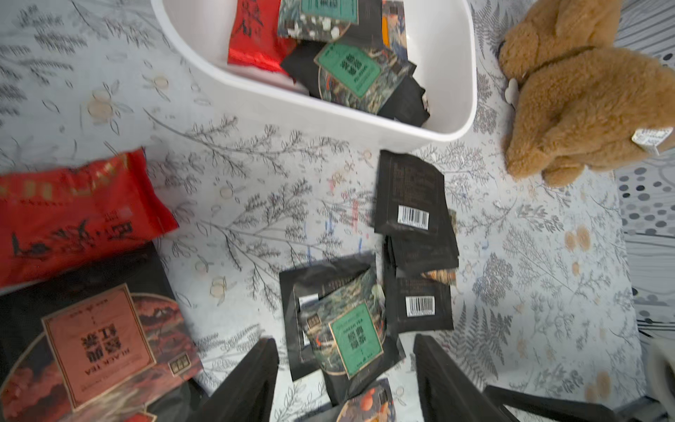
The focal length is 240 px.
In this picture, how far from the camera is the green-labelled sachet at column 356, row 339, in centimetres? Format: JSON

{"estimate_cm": 20.7}

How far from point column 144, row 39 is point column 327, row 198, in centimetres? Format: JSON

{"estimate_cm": 17.9}

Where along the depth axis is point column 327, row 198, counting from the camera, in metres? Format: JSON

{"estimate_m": 0.220}

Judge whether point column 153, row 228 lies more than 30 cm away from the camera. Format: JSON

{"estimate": false}

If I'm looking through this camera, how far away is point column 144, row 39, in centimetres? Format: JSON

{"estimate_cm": 17.7}

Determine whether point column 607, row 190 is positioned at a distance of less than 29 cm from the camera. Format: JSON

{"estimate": false}

